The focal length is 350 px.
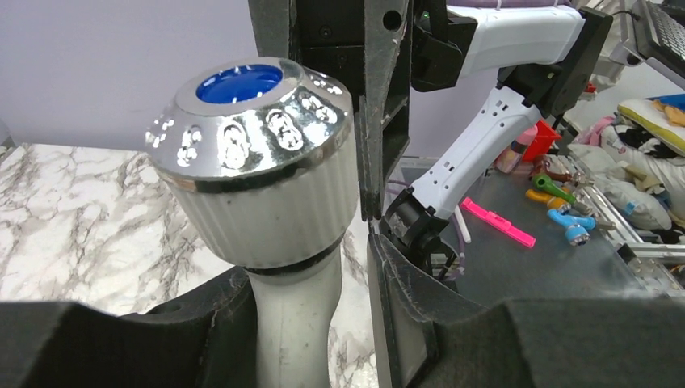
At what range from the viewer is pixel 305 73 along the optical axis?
69 mm

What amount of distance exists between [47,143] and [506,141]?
35.82 inches

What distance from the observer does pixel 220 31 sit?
627mm

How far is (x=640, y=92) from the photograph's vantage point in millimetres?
2115

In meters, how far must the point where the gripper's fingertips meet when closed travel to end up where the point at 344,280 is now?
0.45

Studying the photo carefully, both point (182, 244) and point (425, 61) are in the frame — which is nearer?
point (425, 61)

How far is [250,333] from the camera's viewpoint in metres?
0.08

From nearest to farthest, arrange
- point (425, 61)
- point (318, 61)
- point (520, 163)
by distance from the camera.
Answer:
point (318, 61), point (425, 61), point (520, 163)

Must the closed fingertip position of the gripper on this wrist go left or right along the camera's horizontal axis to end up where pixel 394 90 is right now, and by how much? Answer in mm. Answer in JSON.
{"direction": "right", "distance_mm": 31}

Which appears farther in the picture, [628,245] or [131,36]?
[628,245]

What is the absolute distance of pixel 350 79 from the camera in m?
0.18

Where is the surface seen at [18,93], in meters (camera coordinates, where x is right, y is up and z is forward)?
(-0.634, 0.203, 0.672)

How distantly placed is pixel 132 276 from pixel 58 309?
590 mm

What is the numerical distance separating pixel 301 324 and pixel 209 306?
0.071 ft

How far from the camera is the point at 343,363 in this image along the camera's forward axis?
1.590ft

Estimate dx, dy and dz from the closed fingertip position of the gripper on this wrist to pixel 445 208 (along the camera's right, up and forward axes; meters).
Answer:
(0.152, 0.004, 0.357)

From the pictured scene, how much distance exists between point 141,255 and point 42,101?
414 mm

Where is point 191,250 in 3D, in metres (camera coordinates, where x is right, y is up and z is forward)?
(-0.256, -0.088, 0.580)

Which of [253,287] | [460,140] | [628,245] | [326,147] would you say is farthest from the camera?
[628,245]

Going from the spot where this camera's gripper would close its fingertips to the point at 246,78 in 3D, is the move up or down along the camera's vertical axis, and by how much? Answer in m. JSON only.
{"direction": "up", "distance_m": 0.042}

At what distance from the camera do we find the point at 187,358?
0.174 ft

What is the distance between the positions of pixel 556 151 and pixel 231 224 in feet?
3.66

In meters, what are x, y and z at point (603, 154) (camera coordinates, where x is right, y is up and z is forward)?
(1.492, 0.249, 1.999)

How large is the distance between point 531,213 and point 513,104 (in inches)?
15.46

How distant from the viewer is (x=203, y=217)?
0.06 metres

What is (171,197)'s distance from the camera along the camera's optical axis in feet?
2.15

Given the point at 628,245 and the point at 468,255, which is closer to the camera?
the point at 468,255
